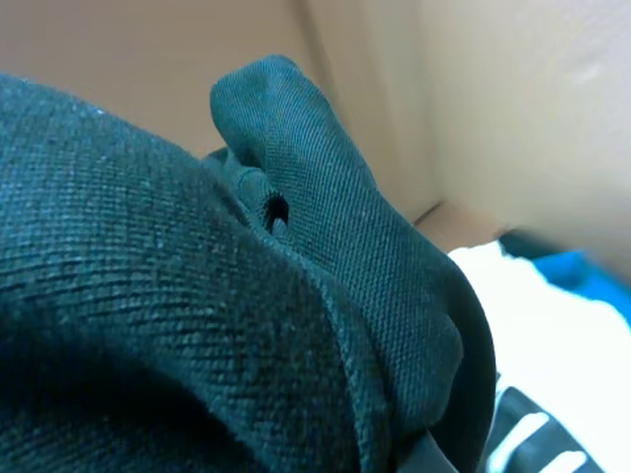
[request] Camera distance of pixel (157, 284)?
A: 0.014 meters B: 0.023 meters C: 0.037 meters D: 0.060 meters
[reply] D: 0.060 meters
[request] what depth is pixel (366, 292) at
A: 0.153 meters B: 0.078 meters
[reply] B: 0.078 meters
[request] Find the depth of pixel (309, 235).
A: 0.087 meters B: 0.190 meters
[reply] A: 0.087 meters
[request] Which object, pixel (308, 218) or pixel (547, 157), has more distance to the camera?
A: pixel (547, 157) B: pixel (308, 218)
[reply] A: pixel (547, 157)
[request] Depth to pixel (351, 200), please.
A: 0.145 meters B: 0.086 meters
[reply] B: 0.086 meters
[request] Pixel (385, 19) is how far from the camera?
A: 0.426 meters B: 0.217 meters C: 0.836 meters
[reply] A: 0.426 meters
